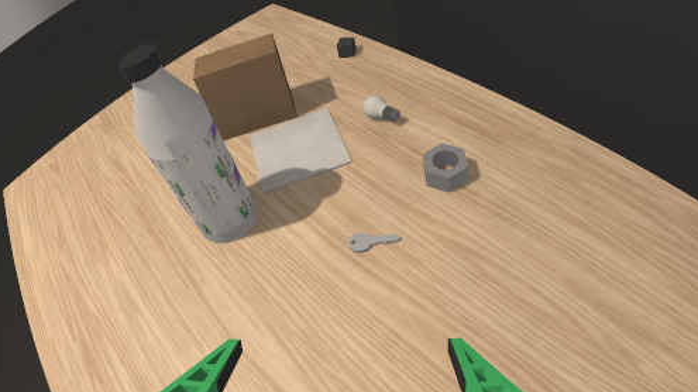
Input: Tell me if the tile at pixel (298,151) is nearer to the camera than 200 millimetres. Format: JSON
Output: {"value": false}
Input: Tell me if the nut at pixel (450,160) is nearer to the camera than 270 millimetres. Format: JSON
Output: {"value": false}
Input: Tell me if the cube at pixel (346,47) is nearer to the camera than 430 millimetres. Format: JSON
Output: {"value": false}
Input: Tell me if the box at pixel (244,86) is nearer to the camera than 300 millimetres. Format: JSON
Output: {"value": false}
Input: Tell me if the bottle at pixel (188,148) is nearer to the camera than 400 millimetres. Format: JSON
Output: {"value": true}
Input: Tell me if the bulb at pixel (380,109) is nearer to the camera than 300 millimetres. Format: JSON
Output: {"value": false}
